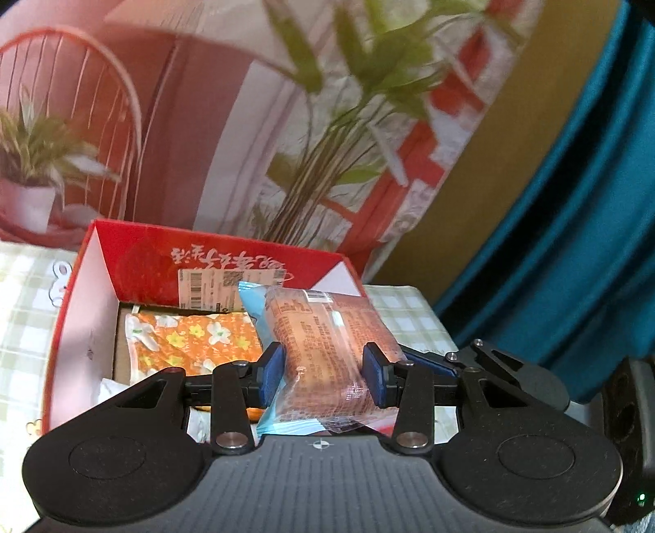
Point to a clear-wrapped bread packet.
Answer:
[328, 340]

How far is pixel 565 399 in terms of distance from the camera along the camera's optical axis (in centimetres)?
14.2

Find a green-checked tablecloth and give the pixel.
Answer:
[25,312]

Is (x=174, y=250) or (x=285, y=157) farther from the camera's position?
(x=285, y=157)

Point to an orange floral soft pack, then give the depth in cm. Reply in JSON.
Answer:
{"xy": [193, 340], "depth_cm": 30.7}

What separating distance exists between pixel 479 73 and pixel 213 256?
502mm

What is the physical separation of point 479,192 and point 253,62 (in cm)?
50.2

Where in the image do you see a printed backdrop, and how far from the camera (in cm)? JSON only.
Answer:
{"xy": [246, 123], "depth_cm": 38.5}

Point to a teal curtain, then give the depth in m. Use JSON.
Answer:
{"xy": [573, 205], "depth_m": 0.470}

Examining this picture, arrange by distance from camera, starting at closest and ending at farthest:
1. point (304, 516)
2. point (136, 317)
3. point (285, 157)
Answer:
point (304, 516) → point (136, 317) → point (285, 157)

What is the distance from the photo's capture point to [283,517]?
3.9 centimetres

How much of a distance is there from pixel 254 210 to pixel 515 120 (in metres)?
0.534

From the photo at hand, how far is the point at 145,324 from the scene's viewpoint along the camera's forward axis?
282 mm

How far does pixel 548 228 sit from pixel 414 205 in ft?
1.165

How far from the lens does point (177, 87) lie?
1.013 ft

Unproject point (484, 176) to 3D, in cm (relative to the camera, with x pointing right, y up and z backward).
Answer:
(33.7, 20.5, -54.0)

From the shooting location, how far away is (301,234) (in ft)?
1.811

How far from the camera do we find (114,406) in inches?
2.45

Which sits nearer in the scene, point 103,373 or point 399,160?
point 103,373

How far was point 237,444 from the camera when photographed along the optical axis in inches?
2.25

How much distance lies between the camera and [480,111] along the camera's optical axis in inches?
16.90

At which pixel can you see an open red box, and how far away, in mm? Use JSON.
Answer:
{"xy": [221, 263], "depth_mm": 321}

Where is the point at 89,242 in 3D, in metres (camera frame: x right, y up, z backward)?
(-0.213, 0.032, -0.221)
